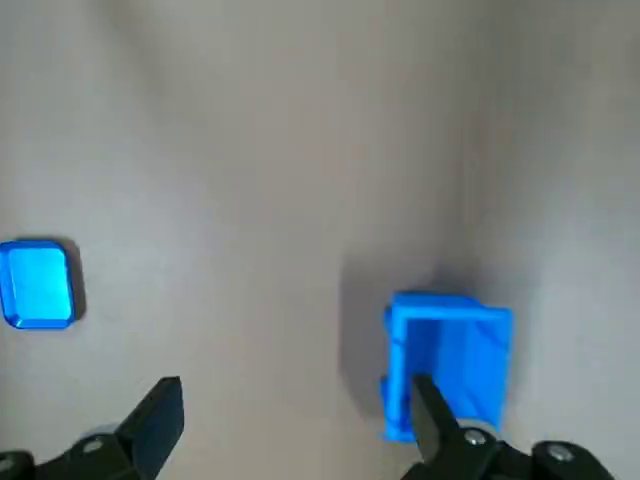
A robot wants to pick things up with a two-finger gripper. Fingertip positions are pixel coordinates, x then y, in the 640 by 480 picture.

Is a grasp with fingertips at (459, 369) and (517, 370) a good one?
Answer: Yes

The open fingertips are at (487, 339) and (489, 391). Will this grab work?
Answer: No

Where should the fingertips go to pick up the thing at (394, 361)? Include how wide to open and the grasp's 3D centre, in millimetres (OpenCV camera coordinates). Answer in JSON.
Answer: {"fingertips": [[375, 365], [409, 367]], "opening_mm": 36, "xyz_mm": [76, 133, 413]}

